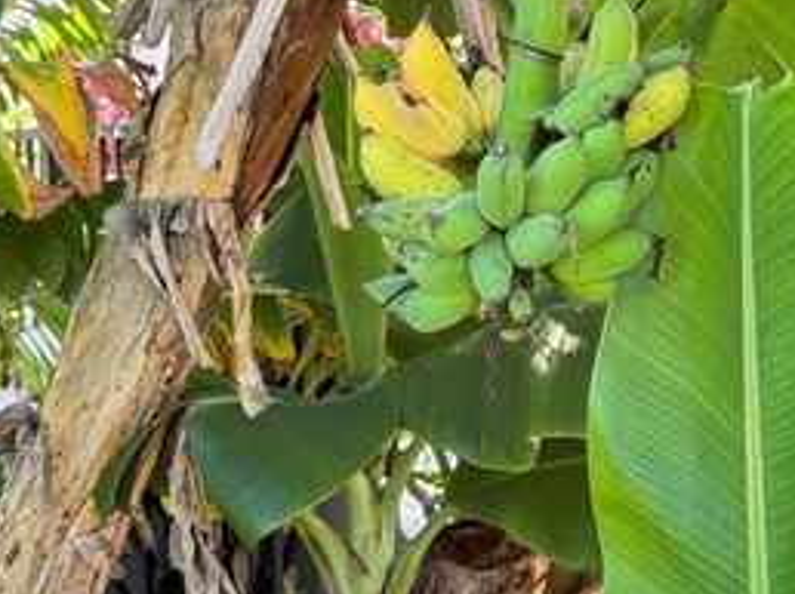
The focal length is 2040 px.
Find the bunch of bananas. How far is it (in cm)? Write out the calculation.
Location: (506, 198)
Edges: (371, 284), (691, 75)
Size in pixels = √((691 − 371)² + (284 − 75)²) = 382 px
Real size ≈ 27.1 cm
Distance from the camera = focal length × real size / size in pixels = 2040 × 27.1 / 382 = 144.7 cm
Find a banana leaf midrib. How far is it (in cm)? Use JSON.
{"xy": [759, 527], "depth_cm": 159.9}
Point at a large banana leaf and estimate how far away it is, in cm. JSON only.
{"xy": [765, 503], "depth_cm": 160.4}
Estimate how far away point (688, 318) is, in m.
1.633
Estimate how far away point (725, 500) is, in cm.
161.8
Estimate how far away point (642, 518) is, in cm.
161.5
